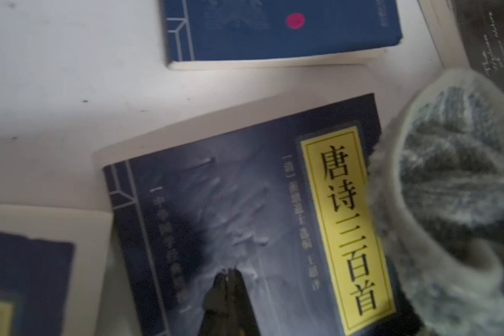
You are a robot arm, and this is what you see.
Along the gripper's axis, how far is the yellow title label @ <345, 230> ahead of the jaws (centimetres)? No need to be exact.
Roughly 3 centimetres ahead of the tips.

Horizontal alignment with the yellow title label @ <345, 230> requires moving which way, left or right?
That's right.

